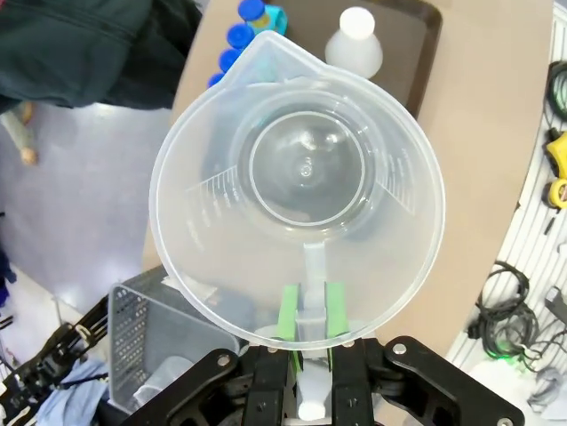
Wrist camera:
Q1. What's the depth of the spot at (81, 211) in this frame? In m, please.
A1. Approximately 1.664 m.

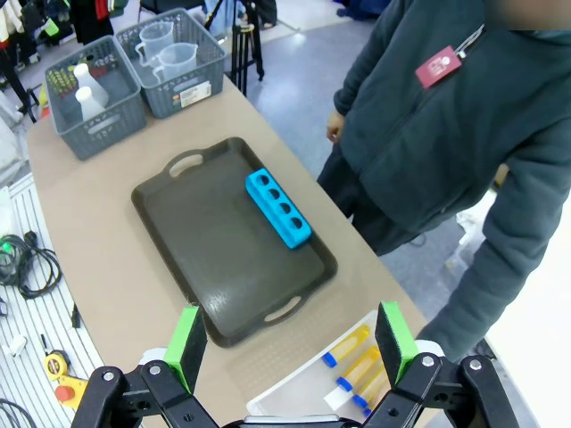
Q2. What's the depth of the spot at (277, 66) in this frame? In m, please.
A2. Approximately 2.155 m.

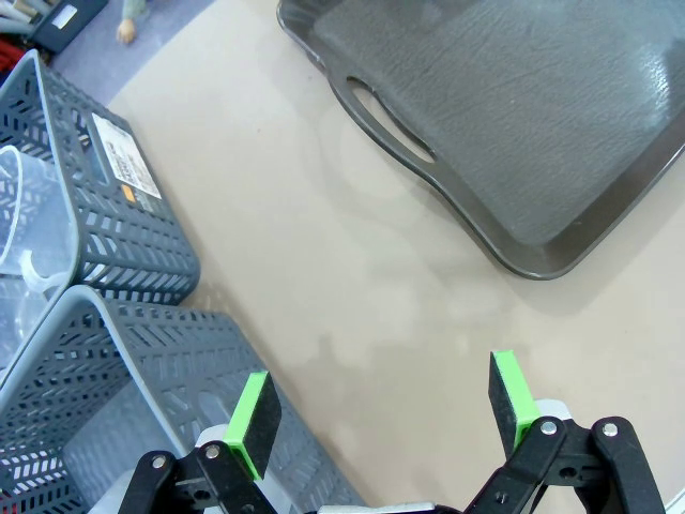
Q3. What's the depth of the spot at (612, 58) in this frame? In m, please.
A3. Approximately 0.217 m.

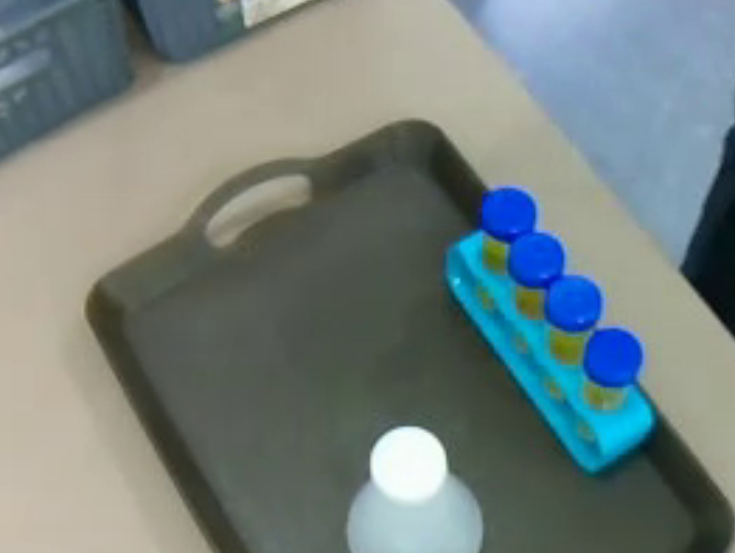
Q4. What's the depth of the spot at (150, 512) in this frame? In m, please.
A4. Approximately 0.652 m.

